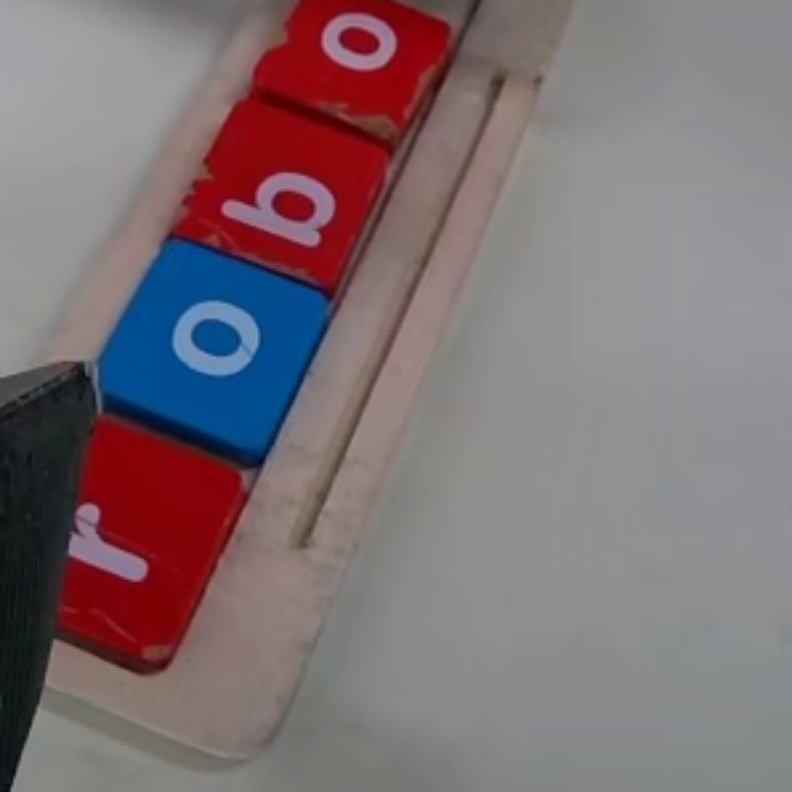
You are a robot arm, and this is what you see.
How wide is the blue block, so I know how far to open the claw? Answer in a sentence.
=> The physical width of the blue block comes out to 3.1 cm.
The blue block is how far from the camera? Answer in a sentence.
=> Seen from the camera, the blue block lies at a depth of 17.1 cm.
